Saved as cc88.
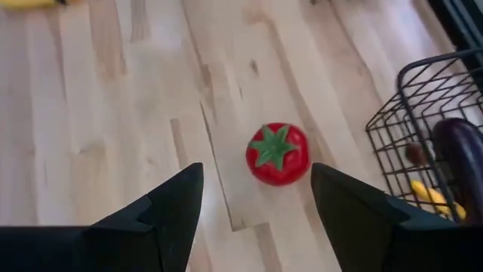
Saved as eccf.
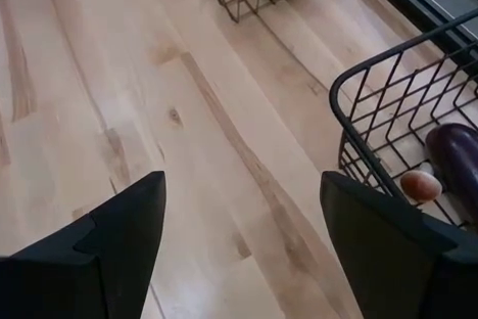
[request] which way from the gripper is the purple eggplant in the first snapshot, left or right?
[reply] right
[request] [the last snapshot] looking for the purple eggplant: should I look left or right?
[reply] right
